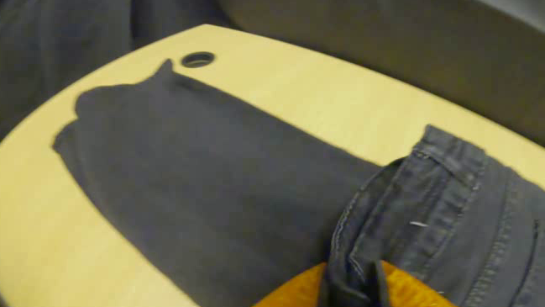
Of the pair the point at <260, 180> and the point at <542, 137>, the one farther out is the point at <542, 137>.
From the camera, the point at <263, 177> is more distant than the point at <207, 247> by 43 millimetres.
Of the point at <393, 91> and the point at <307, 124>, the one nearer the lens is the point at <307, 124>.
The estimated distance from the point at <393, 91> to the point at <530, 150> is 250 millimetres.
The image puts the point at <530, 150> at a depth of 269 millimetres.
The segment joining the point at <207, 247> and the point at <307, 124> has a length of 179 millimetres.
